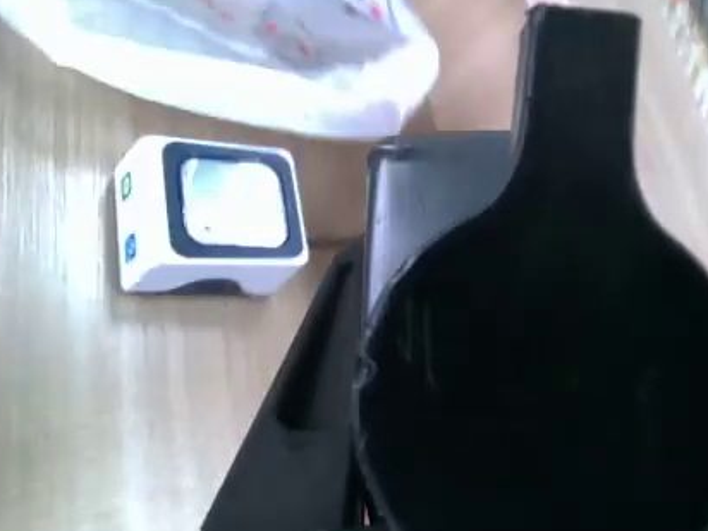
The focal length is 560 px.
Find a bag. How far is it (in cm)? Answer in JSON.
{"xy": [294, 55], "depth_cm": 55.2}
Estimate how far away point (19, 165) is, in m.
0.366
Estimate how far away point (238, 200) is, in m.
0.390
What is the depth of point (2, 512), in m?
0.298
